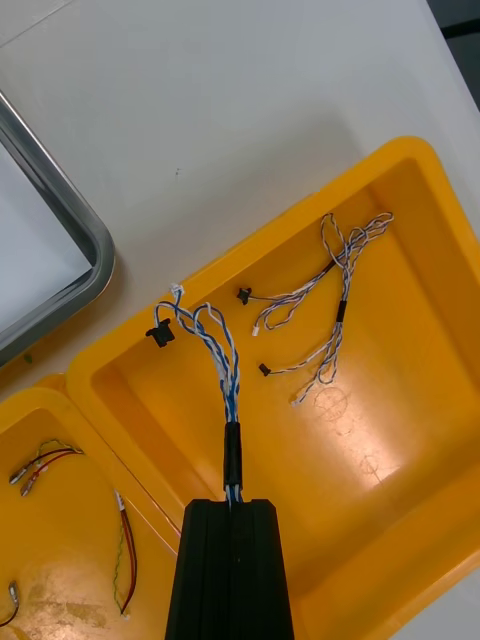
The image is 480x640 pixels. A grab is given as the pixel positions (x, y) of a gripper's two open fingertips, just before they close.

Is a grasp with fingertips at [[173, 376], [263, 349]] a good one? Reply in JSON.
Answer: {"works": true}

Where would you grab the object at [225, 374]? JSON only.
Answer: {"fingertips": [[183, 368], [246, 344]]}

